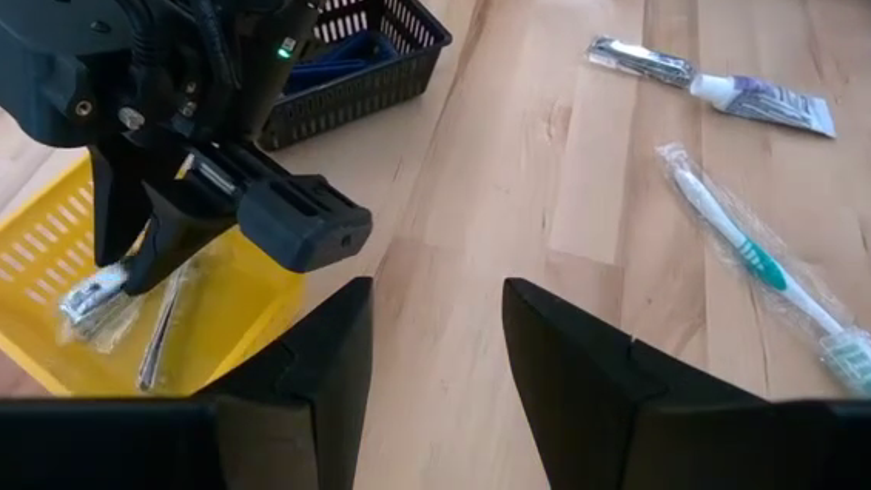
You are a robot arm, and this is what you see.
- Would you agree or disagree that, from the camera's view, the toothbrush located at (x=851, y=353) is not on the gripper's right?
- Disagree
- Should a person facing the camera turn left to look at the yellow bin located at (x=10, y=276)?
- No
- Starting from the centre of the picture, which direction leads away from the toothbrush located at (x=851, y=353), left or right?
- Left
